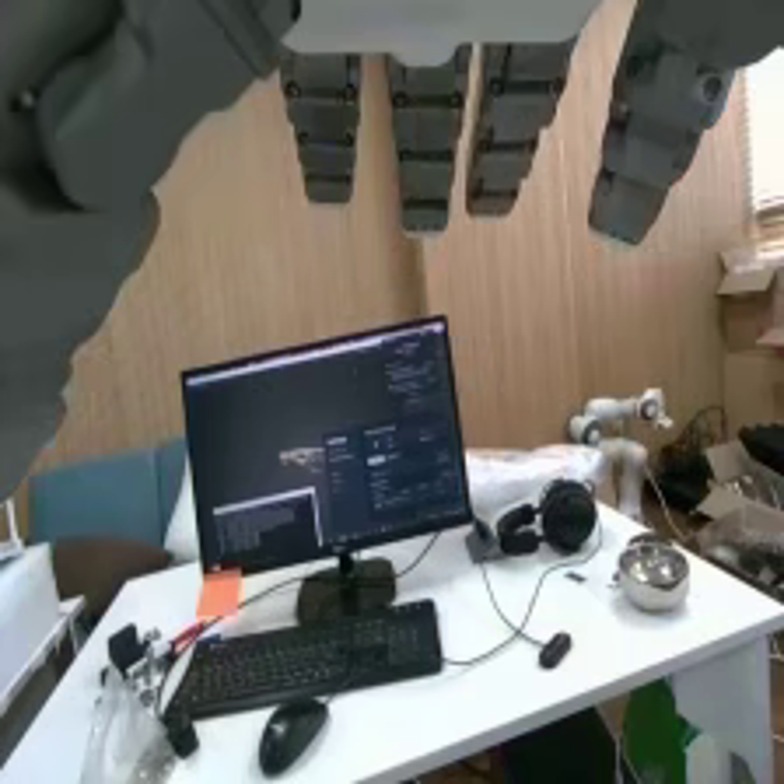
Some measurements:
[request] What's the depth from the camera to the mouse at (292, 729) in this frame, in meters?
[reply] about 0.641m
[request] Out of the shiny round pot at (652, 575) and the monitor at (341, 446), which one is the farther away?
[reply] the monitor
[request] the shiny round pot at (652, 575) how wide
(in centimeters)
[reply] about 10.3cm
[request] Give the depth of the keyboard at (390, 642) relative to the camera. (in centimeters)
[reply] about 80.3cm
